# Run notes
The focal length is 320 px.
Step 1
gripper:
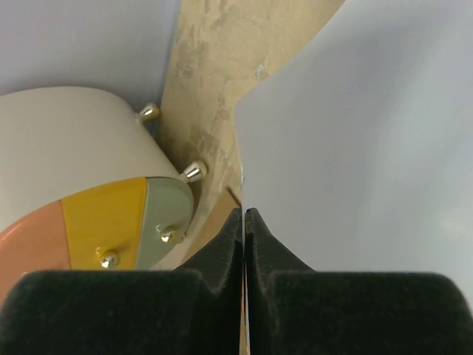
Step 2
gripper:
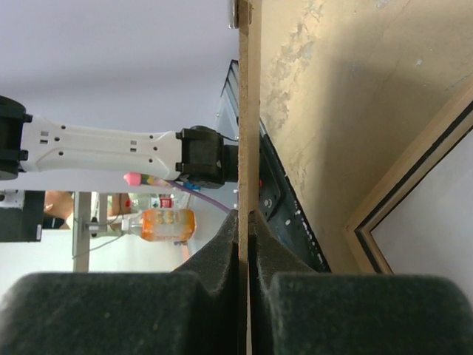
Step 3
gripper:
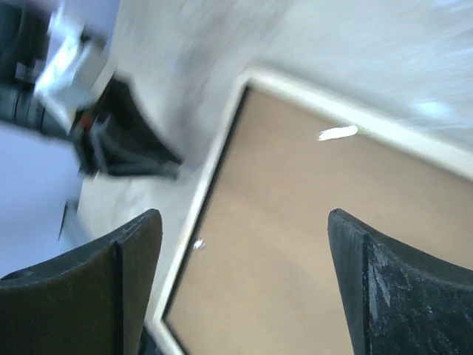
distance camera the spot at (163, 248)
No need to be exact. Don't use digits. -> seventeen inches
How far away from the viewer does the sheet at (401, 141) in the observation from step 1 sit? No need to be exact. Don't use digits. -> nine inches
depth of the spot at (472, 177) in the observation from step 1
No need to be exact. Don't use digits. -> eight inches
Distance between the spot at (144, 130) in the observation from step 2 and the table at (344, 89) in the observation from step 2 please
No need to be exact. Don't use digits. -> twenty-two inches
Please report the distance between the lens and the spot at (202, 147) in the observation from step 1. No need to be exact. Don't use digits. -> sixteen inches
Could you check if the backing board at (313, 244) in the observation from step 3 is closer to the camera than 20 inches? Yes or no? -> yes
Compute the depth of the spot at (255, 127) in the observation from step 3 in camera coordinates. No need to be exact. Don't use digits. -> thirteen inches
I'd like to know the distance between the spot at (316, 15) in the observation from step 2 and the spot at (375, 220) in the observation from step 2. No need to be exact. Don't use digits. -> eleven inches
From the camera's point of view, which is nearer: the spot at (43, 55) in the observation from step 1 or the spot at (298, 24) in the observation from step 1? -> the spot at (298, 24) in the observation from step 1
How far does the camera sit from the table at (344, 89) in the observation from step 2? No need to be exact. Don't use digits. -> fourteen inches
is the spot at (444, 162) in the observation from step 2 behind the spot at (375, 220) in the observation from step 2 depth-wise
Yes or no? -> no
